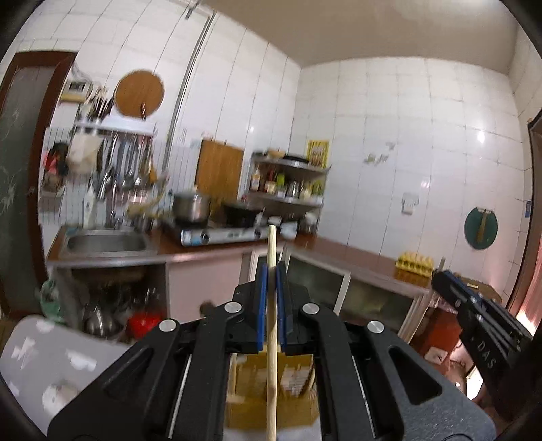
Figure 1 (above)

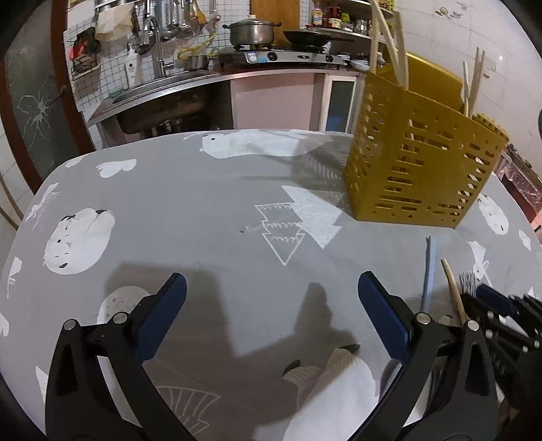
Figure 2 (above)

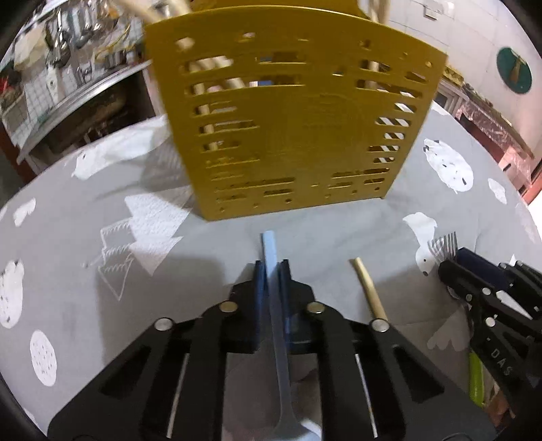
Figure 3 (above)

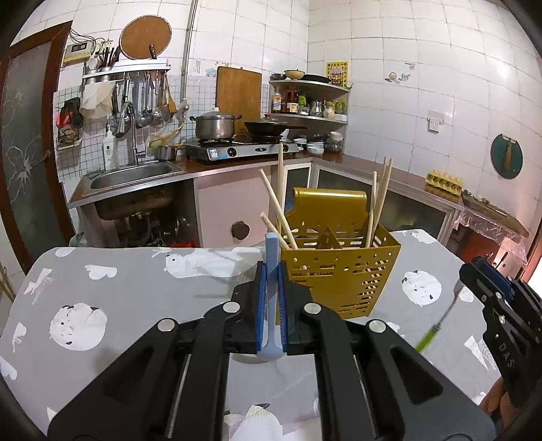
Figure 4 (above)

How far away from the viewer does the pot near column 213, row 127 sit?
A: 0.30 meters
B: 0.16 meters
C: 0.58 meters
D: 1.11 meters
D
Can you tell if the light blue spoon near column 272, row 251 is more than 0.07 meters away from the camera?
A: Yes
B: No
A
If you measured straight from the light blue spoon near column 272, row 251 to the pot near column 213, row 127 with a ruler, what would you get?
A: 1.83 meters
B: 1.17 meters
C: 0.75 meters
B
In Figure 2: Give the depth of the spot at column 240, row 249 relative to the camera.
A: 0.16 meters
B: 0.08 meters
A
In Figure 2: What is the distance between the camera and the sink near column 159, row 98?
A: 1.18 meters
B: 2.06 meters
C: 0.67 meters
C
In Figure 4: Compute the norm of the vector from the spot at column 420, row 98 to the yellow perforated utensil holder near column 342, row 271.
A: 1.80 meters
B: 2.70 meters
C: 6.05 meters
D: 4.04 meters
A
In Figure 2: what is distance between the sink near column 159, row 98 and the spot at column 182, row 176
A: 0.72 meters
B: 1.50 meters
A
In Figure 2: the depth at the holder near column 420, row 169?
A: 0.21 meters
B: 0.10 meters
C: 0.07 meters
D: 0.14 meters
D
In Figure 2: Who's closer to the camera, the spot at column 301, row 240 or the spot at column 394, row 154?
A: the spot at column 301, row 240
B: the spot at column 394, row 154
B
